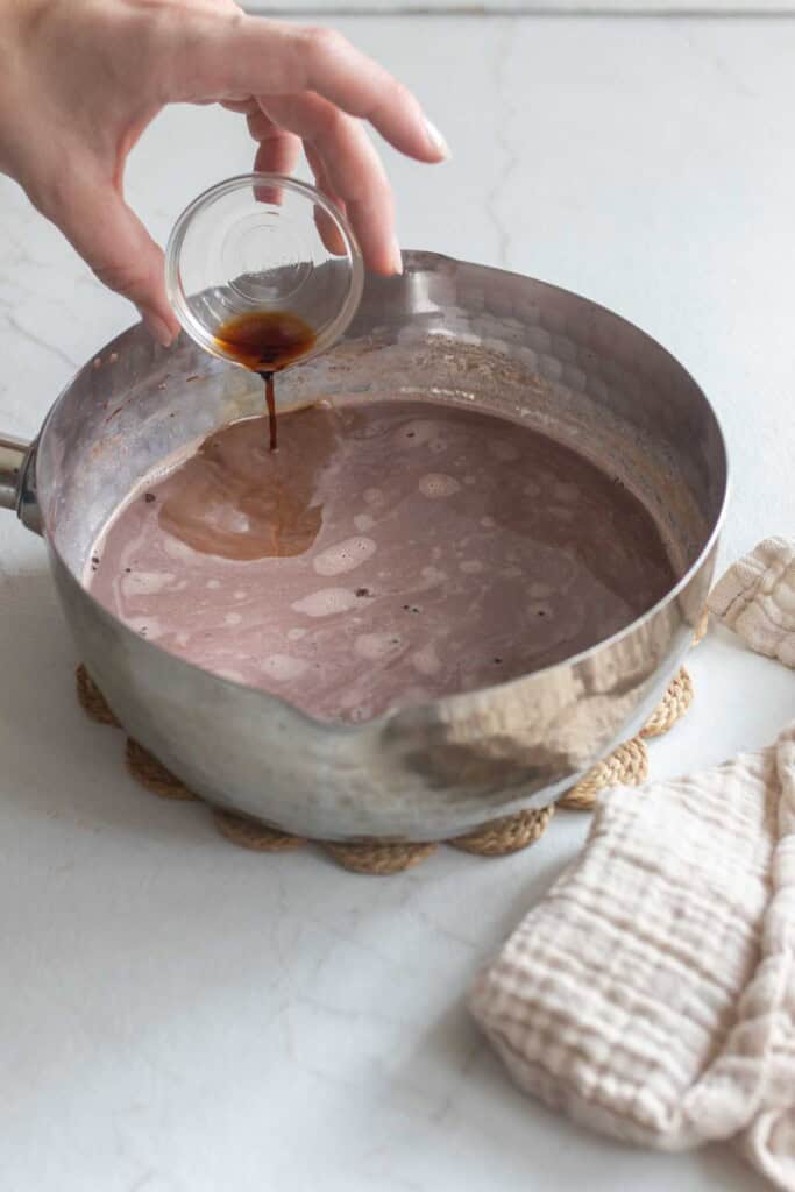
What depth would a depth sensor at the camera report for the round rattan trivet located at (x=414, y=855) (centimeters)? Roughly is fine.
The round rattan trivet located at (x=414, y=855) is at a depth of 67 cm.
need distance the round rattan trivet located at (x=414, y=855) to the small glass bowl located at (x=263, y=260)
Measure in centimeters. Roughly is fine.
The vector from the round rattan trivet located at (x=414, y=855) to the small glass bowl located at (x=263, y=260) has a length of 23 cm.
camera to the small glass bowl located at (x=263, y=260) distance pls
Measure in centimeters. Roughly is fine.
The depth of the small glass bowl located at (x=263, y=260) is 79 cm.
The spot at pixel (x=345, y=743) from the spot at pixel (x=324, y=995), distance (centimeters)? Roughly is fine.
In the real scene, the spot at pixel (x=345, y=743) and the spot at pixel (x=324, y=995) are separated by 8 cm, point to point.
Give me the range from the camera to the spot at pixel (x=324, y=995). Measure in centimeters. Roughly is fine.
The depth of the spot at pixel (x=324, y=995) is 64 cm.
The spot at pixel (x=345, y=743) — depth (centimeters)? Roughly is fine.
In camera coordinates, the spot at pixel (x=345, y=743) has a depth of 61 cm.
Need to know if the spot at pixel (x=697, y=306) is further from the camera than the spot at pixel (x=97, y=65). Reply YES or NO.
YES
